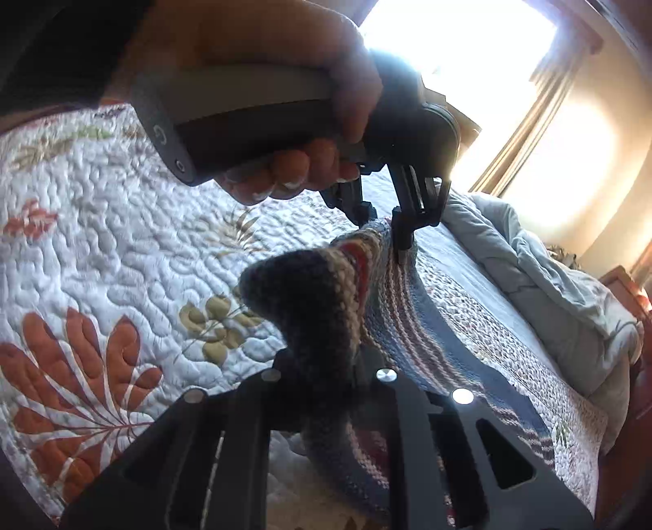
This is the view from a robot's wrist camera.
The surface at (159,232) is how far from the camera? Roughly is fine. -> roughly 204 mm
How far into the scene is the surface at (293,182), counting from the camera? Roughly is fine. -> roughly 89 mm
Check which of the surface at (239,321) and the surface at (526,239) is farther from the camera. -> the surface at (526,239)
